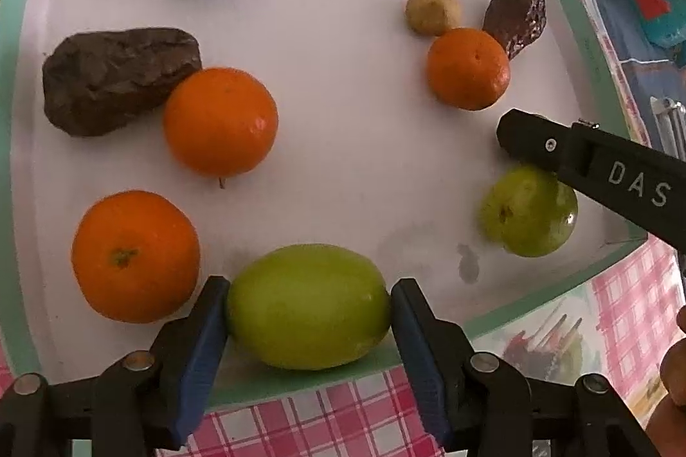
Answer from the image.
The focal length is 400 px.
* **point-to-point distance the green fruit at pixel (305, 308)–the white tray at pixel (380, 171):** 6.9 cm
* **the green fruit at pixel (305, 308) - width:** 4.6 cm
* **closer to camera (the white tray at pixel (380, 171) vs the green fruit at pixel (305, 308)):** the green fruit
